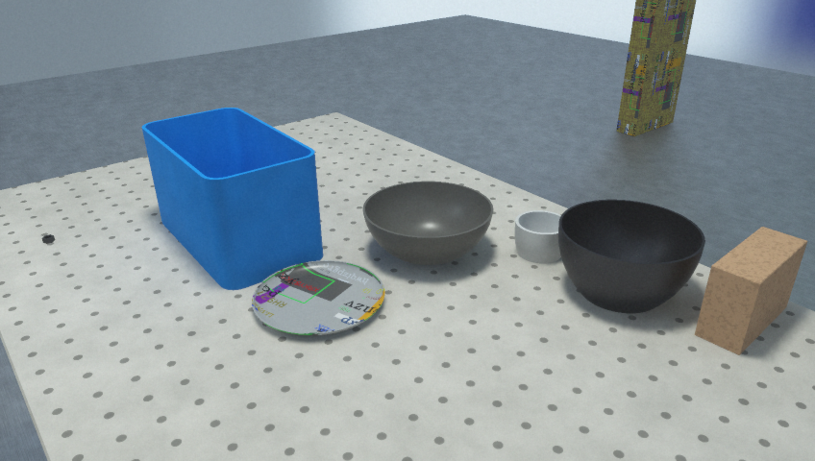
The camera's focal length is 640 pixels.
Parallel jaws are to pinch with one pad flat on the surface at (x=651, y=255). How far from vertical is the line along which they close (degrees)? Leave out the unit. 61
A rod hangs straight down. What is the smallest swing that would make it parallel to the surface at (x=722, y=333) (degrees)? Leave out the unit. 0
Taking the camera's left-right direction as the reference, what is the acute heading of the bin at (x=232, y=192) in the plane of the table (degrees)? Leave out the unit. 53
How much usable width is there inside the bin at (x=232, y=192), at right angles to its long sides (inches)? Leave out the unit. 5
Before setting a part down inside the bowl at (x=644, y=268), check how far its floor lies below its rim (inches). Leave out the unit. 3
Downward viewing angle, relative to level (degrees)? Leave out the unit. 28
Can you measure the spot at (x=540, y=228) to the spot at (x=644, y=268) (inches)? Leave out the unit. 8
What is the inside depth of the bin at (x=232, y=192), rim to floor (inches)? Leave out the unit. 5
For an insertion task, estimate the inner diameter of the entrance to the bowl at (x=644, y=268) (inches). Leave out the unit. 6
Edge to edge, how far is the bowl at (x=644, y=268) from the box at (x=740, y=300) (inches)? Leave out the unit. 1
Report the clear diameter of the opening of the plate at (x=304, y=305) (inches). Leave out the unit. 6
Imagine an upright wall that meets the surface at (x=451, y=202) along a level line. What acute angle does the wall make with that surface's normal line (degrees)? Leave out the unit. 66
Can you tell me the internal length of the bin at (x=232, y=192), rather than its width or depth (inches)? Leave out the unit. 10
